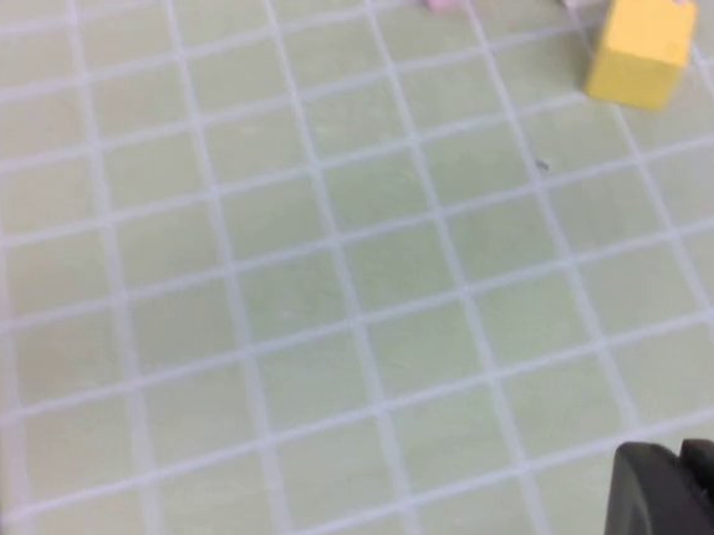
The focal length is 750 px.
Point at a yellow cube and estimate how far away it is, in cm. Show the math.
Position in the image: (641, 59)
Opposite edges: (601, 38), (687, 60)
Apparent size = √((687 - 601)² + (60 - 38)²) = 89 px
Physical size ≈ 3.7 cm
Distance from the camera = focal length × physical size / apparent size = 750 × 3.7 / 89 = 31.2 cm
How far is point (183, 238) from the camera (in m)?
0.338
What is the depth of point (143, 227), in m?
0.341
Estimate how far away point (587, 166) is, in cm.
34.8
